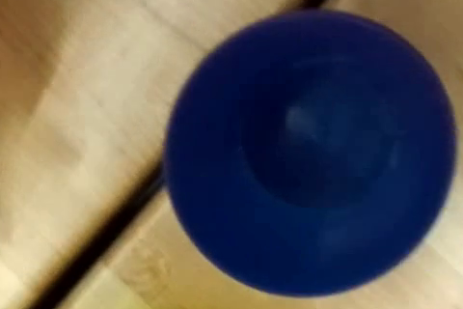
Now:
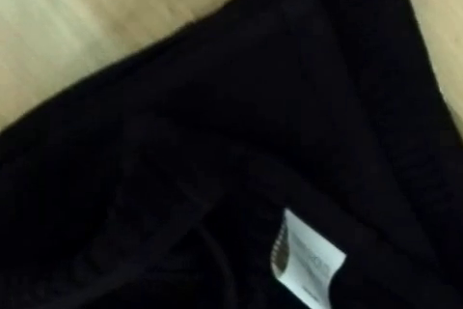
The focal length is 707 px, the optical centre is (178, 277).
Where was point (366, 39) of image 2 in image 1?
out of view
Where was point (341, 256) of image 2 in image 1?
out of view
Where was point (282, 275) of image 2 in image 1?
out of view
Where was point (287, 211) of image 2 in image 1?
out of view
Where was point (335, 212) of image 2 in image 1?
out of view
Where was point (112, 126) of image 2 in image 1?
out of view
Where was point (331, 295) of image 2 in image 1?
out of view
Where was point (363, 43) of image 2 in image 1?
out of view
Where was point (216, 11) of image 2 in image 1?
out of view
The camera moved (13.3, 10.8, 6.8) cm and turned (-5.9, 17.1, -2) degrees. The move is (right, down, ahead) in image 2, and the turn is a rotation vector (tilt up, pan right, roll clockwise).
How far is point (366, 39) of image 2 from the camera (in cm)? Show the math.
Match in image 1: out of view, so can't triangulate
Estimated depth ~ 25.2 cm
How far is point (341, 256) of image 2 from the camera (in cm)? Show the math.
Match in image 1: out of view, so can't triangulate
Estimated depth ~ 26.9 cm
